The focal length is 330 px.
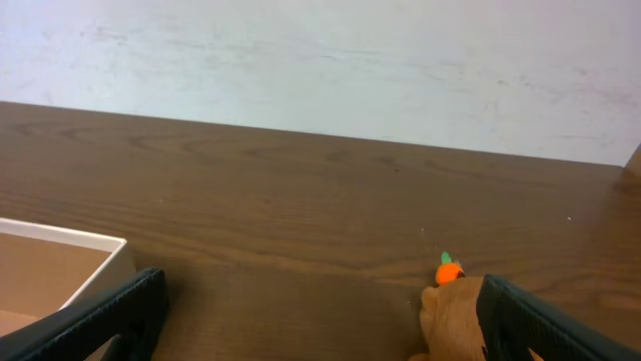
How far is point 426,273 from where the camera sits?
334 mm

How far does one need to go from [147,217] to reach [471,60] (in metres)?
0.533

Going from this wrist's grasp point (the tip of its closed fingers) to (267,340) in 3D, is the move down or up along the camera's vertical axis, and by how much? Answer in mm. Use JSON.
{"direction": "down", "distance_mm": 94}

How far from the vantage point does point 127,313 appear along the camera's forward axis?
77 millimetres

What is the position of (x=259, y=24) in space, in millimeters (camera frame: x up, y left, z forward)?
(250, 93, 523)

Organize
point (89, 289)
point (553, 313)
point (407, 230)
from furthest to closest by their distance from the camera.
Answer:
point (407, 230) → point (89, 289) → point (553, 313)

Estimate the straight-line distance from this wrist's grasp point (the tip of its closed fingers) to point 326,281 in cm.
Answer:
23.0

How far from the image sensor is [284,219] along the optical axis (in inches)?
15.39

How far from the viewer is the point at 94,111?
62.0cm

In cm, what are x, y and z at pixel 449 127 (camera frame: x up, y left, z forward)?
(9.4, -24.1, 59.3)

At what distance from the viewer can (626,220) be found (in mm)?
450

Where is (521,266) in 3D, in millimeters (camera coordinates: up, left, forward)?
(-96, -224, 354)

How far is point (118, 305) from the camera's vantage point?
74 millimetres

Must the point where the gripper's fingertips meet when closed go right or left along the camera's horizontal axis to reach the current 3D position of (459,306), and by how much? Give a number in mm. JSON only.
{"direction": "right", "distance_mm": 101}

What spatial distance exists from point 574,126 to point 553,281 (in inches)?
14.81

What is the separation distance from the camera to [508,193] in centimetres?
48.6

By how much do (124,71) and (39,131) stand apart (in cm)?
16.8

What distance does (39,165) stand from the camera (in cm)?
44.4

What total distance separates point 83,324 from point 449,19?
578 millimetres

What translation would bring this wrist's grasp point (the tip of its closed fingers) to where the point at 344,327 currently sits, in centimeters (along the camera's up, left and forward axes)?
(-9.1, -2.3, 18.0)

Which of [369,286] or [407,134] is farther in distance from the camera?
[407,134]

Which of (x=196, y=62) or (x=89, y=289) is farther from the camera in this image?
(x=196, y=62)

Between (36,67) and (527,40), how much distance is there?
853mm

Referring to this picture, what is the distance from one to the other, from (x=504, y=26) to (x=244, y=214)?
0.485 metres

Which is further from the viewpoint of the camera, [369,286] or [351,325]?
[369,286]

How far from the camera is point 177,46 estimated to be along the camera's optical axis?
1.807 feet

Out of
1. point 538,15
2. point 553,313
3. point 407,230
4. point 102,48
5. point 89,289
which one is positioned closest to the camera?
point 553,313
